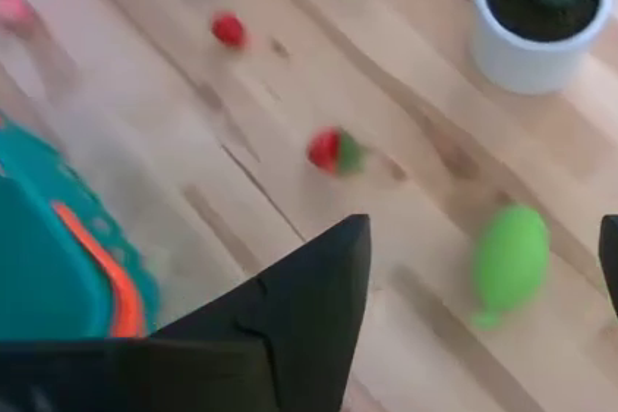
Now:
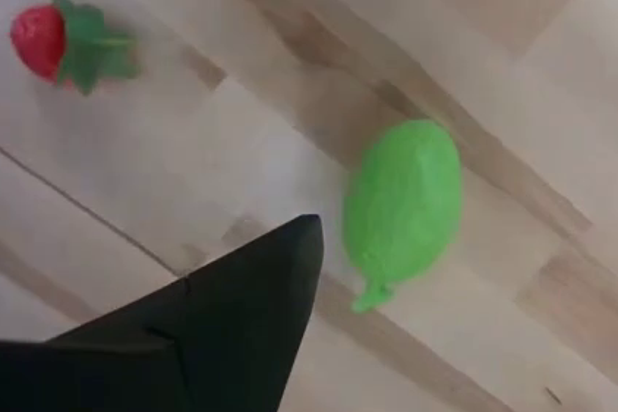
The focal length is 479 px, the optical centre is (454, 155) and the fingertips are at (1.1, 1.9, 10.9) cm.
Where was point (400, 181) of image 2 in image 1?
[504, 243]
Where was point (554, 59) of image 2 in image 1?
[606, 184]
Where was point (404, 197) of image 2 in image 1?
[506, 252]
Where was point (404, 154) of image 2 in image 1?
[509, 227]
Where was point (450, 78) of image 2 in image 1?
[540, 191]
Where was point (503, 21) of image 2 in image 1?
[574, 159]
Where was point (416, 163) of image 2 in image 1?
[516, 232]
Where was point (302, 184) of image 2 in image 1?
[442, 246]
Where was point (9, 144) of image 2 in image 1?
[281, 204]
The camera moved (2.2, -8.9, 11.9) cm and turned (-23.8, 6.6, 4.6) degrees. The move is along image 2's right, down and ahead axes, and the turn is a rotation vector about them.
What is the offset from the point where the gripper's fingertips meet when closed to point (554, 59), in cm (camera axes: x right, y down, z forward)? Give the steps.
Same point in image 1: (606, 184)
Lens distortion: small
With the camera's turn undone = (606, 184) rotated by (23.8, -6.6, -4.6) degrees = (548, -31)
Disparity in y = -31 − 59 = -90 px
Pixels from centre = -31 − 155 = -186 px
Depth = (focal length × move down − pixels from centre × move ahead) ÷ disparity = (479 × (-8.9) − (-186) × 11.9) ÷ (-90) = (-4263.1 − (-2213.4)) ÷ (-90) = -2049.7 ÷ (-90) = 22.8 cm
Right of the camera = (x − centre x) × depth ÷ focal length = (554 − 454) × 22.8 ÷ 479 = 4.8 cm
Down from the camera = (y − centre y) × depth ÷ focal length = (59 − 155) × 22.8 ÷ 479 = -4.6 cm
From the fingertips = (right, down, depth) − fingertips = (4.8, -4.6, 22.8) − (1.1, 1.9, 10.9) = (3.7, -6.5, 11.9) cm
Between the fingers? no
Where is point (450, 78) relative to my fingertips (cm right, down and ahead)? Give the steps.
Same point in image 1: (540, 191)
Lens distortion: small
With the camera's turn undone = (540, 191) rotated by (23.8, -6.6, -4.6) degrees = (481, -19)
Disparity in y = -19 − 78 = -97 px
Pixels from centre = -19 − 155 = -174 px
Depth = (focal length × move down − pixels from centre × move ahead) ÷ disparity = (479 × (-8.9) − (-174) × 11.9) ÷ (-97) = (-4263.1 − (-2070.6)) ÷ (-97) = -2192.5 ÷ (-97) = 22.6 cm
Right of the camera = (x − centre x) × depth ÷ focal length = (450 − 454) × 22.6 ÷ 479 = -0.2 cm
Down from the camera = (y − centre y) × depth ÷ focal length = (78 − 155) × 22.6 ÷ 479 = -3.6 cm
From the fingertips = (right, down, depth) − fingertips = (-0.2, -3.6, 22.6) − (1.1, 1.9, 10.9) = (-1.3, -5.5, 11.7) cm
Between the fingers? no
